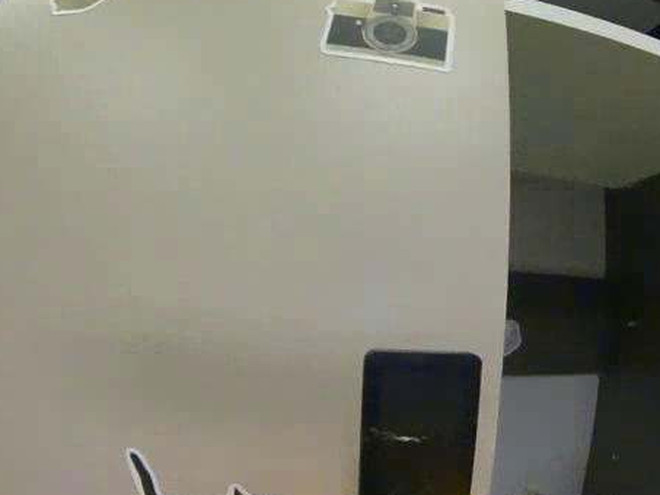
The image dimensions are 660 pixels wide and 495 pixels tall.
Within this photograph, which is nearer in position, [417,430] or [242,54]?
[417,430]

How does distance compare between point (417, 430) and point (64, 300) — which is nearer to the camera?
point (417, 430)

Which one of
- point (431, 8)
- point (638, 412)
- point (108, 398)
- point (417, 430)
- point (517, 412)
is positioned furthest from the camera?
point (517, 412)

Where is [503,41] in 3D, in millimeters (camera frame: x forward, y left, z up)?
(164, -66, 98)

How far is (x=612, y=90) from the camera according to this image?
0.240 m

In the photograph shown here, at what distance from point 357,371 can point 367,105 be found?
0.100 m

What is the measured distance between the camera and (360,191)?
14.7 cm

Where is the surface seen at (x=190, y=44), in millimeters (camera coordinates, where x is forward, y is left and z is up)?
(154, 55, 86)

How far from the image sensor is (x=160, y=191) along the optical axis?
5.65 inches

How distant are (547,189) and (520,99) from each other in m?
0.221

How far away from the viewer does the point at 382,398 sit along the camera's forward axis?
107 mm

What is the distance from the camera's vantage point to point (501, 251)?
0.147m

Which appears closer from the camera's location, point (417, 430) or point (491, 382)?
point (417, 430)

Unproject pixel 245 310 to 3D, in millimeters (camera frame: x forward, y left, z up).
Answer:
(139, 26, -21)

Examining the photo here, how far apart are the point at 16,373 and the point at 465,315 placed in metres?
0.156

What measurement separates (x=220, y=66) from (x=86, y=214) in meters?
0.073

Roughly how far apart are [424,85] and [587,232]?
1.321 feet

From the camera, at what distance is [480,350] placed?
0.141m

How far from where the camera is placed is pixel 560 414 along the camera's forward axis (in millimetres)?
445

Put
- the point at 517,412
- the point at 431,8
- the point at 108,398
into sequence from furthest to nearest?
the point at 517,412
the point at 431,8
the point at 108,398

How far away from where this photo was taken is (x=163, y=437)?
13.0 centimetres

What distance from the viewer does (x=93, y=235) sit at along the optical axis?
139 mm
